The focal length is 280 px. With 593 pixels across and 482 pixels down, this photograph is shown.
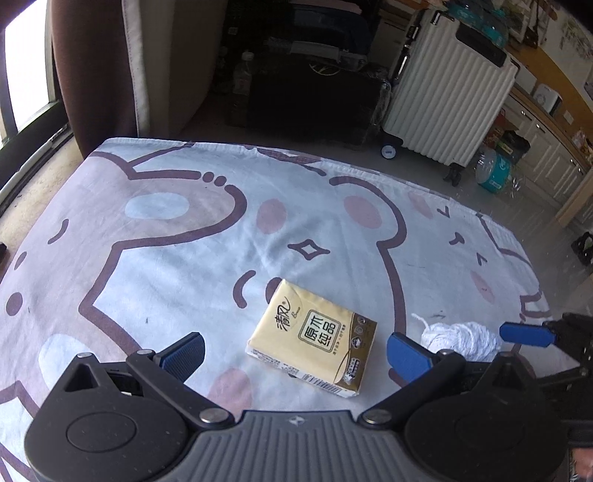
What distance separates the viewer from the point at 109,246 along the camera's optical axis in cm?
20.1

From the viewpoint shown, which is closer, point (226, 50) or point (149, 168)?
point (149, 168)

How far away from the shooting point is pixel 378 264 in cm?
25.5

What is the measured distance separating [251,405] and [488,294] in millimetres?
290

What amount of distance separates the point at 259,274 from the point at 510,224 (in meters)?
1.06

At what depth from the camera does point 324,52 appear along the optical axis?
0.55 m

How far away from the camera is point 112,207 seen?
22.6 centimetres

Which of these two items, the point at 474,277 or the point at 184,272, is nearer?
the point at 184,272

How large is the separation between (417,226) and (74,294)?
0.36 metres

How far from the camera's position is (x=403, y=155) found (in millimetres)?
849

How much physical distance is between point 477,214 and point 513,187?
864mm

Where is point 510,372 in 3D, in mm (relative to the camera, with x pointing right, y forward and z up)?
(76, 70, -36)

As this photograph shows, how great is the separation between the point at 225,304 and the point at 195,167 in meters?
0.17

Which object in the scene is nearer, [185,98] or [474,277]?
[474,277]

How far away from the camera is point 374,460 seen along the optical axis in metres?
0.05

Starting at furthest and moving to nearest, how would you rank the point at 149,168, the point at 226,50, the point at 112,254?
the point at 226,50 → the point at 149,168 → the point at 112,254

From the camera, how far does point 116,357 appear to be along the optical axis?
151 mm

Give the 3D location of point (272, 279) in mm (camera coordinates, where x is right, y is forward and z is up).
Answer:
(-17, 217, -7)

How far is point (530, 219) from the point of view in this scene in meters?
0.96

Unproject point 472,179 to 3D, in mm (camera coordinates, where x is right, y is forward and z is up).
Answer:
(747, 948, 386)

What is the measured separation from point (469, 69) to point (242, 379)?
92.1cm

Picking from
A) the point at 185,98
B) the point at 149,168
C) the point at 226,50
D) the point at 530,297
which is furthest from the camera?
the point at 226,50

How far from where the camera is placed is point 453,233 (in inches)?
12.77
